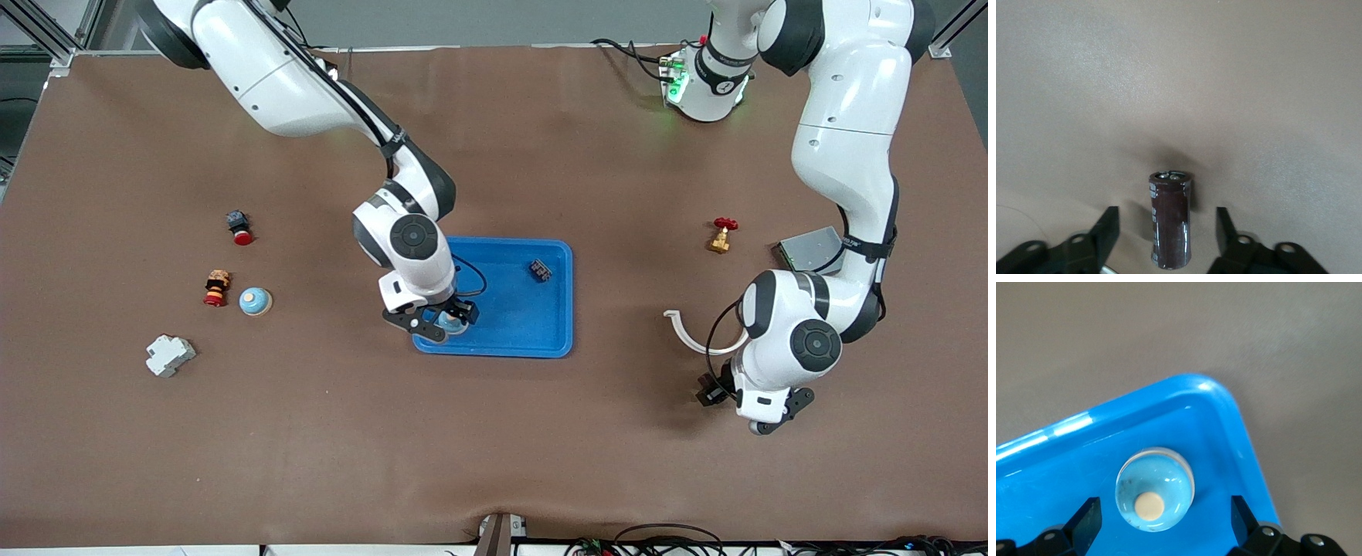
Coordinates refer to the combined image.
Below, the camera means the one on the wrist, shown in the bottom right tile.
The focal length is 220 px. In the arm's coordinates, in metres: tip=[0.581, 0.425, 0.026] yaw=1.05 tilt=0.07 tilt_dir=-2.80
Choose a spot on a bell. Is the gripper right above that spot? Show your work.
Bell: at (1154, 489)
Going straight down, the gripper lands at: (1165, 500)
Error right in the image: about -0.006 m
Error up in the image: about 0.013 m
Image right, in the arm's axes = (cos(yaw), sin(yaw)) = (cos(1.05), sin(1.05)) = (0.498, 0.867)
Image up, in the arm's axes = (-sin(yaw), cos(yaw)) = (-0.867, 0.498)
Move = error right * image right + error up * image up = -0.006 * (0.498, 0.867) + 0.013 * (-0.867, 0.498) = (-0.014, 0.001) m
Goal = tip + move = (0.581, 0.425) + (-0.014, 0.001) = (0.567, 0.426) m
Distance to move = sqrt((-0.014)^2 + 0.001^2) = 0.014 m
Lined up (within 0.02 m)? 0.014 < 0.02, so yes
